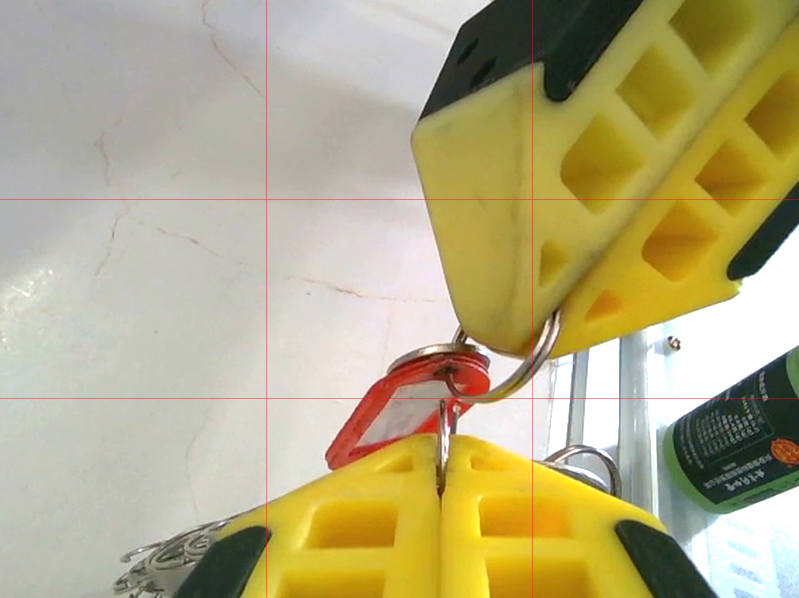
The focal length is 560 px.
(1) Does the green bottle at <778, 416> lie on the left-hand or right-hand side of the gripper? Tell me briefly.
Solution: right
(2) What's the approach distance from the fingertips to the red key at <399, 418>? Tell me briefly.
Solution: 0.013 m.
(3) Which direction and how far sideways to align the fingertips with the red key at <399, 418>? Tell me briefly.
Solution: Roughly 0.008 m left for the red key at <399, 418>.
